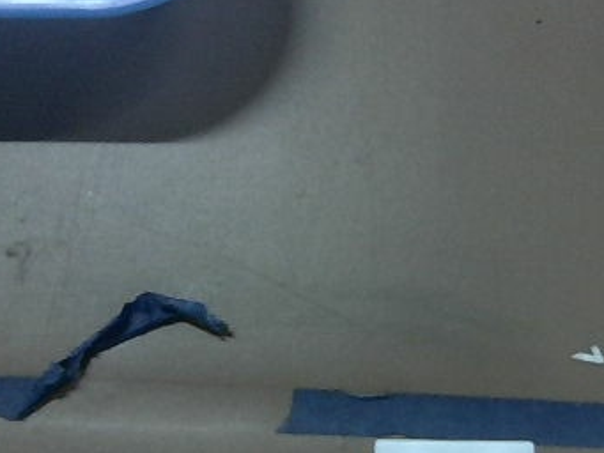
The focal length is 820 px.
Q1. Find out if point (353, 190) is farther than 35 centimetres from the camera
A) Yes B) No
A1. B

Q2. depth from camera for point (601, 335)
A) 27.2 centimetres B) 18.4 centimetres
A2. B

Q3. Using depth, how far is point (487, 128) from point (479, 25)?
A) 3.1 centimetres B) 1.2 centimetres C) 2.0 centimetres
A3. A

